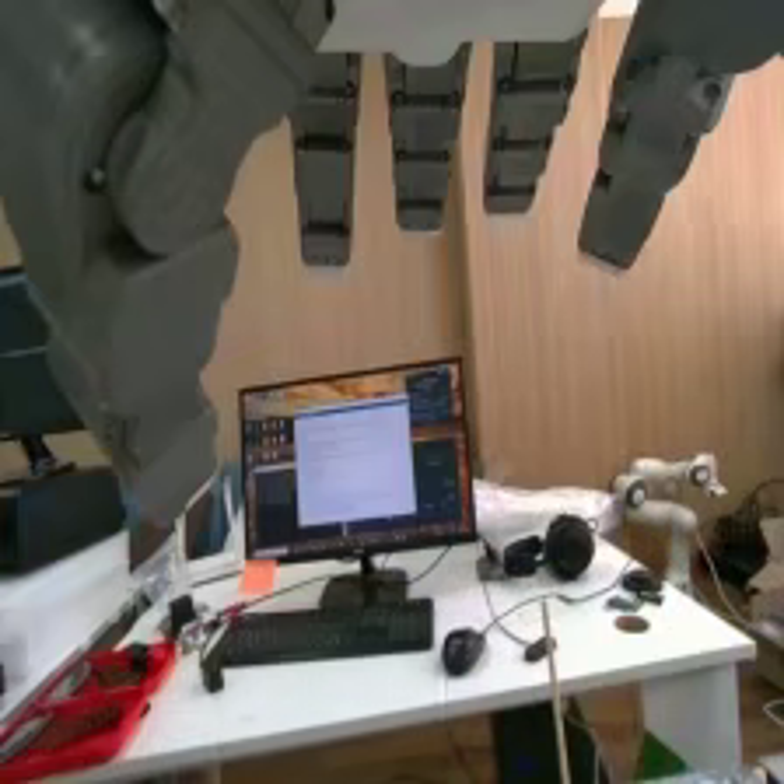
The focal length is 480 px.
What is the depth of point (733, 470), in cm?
274.3
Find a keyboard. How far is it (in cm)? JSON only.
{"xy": [323, 635], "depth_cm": 92.5}
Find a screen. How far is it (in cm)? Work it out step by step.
Pixel: (358, 463)
Opposite edges: (245, 475), (468, 451)
Span in the image = sqrt((468 - 245)^2 + (475 - 451)^2) = 224 px
True span ≈ 51.8 cm
Distance = focal length * true span / span in the image = 480 * 51.8 / 224 = 111.0 cm
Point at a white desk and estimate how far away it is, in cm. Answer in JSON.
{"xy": [351, 701], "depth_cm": 75.7}
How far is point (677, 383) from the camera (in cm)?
270.4
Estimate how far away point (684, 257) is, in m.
2.722
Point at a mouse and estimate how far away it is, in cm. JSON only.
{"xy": [460, 652], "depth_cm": 79.1}
